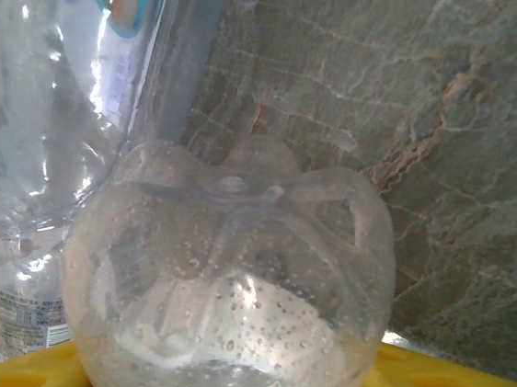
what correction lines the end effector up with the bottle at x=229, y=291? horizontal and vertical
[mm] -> 0 millimeters right, then 32 millimeters up.
